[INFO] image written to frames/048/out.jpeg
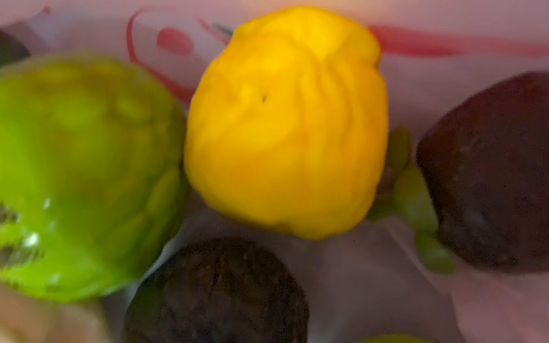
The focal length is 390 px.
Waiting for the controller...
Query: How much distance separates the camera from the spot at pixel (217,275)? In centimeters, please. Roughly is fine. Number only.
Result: 12
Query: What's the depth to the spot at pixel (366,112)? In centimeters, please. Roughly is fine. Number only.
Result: 12
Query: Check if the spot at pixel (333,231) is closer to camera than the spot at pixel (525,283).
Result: yes
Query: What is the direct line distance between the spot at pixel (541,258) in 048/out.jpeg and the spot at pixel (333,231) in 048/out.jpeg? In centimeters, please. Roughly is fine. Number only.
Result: 6
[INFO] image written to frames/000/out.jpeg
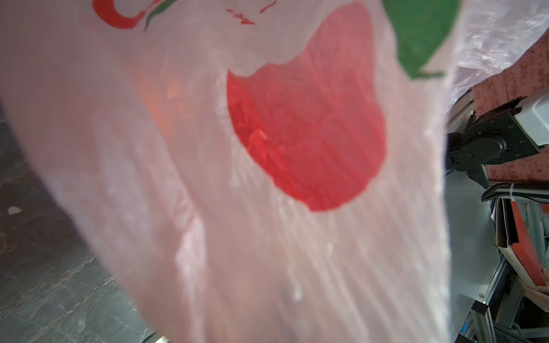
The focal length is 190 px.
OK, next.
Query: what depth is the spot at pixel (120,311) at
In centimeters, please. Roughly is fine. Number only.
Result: 18
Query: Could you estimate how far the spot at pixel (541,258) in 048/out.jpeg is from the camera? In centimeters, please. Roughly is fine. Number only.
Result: 12
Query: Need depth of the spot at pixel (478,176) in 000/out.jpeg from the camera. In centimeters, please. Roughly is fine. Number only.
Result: 32
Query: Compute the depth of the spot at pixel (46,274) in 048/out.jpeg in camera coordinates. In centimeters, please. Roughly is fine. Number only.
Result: 11
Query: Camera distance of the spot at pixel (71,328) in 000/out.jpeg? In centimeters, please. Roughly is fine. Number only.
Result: 16
